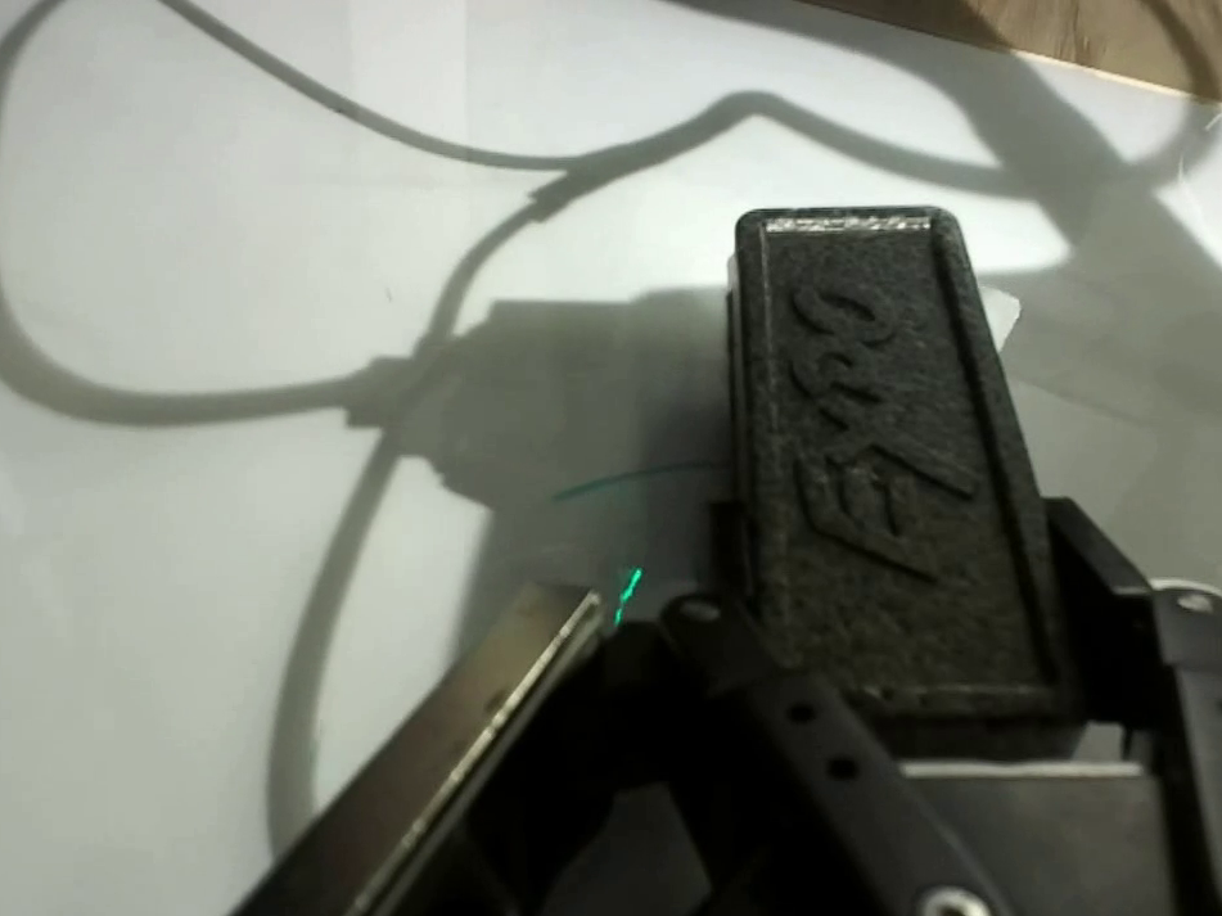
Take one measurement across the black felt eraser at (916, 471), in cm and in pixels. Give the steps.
True span: about 4.9 cm
Edge pixels: (743, 503), (1025, 452)
Apparent span = sqrt((1025 - 743)^2 + (503 - 452)^2) = 287 px
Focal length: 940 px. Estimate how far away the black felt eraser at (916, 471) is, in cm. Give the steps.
Distance from the camera = focal length * true span / apparent span = 940 * 4.9 / 287 = 16.0 cm
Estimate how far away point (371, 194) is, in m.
0.272
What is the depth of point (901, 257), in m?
0.195
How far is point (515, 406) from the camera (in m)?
0.216
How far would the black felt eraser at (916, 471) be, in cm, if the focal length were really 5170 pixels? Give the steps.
Distance from the camera = focal length * true span / apparent span = 5170 * 4.9 / 287 = 88.3 cm
